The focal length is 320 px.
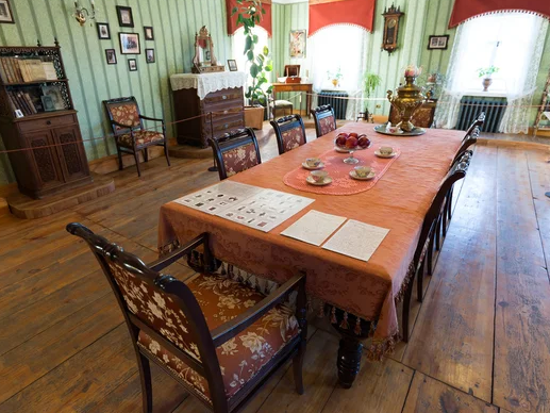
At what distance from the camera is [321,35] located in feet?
22.9

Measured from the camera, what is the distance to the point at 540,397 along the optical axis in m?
1.46

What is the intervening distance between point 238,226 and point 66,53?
147 inches

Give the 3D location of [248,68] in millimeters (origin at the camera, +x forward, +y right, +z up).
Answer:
(6569, -558, 2829)

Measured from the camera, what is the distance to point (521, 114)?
5635mm

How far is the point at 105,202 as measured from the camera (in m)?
3.44

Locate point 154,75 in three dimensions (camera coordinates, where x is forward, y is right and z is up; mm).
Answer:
(4703, -1800, 1960)

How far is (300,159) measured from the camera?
7.51 ft

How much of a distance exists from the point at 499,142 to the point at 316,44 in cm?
407

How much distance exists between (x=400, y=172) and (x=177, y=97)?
407 centimetres

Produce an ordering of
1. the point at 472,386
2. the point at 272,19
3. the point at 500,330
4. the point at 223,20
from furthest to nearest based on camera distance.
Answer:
the point at 272,19, the point at 223,20, the point at 500,330, the point at 472,386

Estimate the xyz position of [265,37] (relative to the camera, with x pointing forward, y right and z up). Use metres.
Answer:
(6.91, -0.22, 3.63)

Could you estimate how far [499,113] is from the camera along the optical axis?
581cm

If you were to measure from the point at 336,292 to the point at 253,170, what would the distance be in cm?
109

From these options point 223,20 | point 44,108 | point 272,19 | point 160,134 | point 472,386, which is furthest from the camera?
point 272,19

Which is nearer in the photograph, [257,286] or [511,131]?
[257,286]

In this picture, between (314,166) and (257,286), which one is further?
(314,166)

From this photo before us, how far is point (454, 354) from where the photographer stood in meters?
1.65

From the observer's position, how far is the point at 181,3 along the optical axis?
15.7ft

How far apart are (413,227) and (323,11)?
22.0 feet

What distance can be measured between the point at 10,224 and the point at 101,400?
2459 mm

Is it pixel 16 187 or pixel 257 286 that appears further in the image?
pixel 16 187

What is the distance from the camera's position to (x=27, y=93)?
10.4ft
